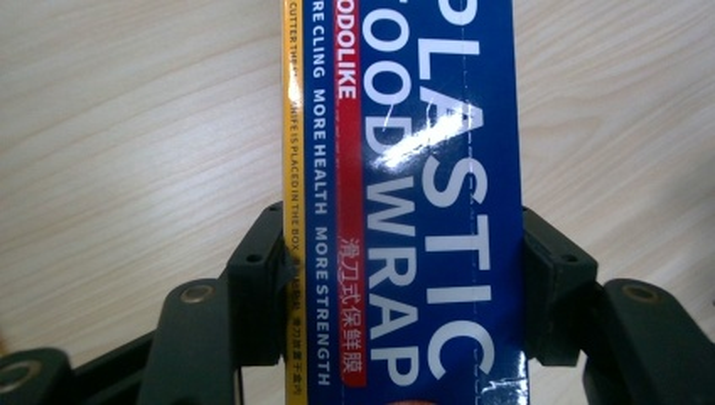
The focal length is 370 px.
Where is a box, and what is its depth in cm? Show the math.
Location: (403, 228)
Edges: (284, 203), (520, 201)
Size in pixels = √((520 - 284)² + (203 - 201)²) = 236 px
True size ≈ 5.4 cm
Depth = focal length · true size / size in pixels = 370 · 5.4 / 236 = 8.5 cm
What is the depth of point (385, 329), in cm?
8.0
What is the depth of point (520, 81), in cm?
23.3
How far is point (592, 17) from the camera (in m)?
0.244
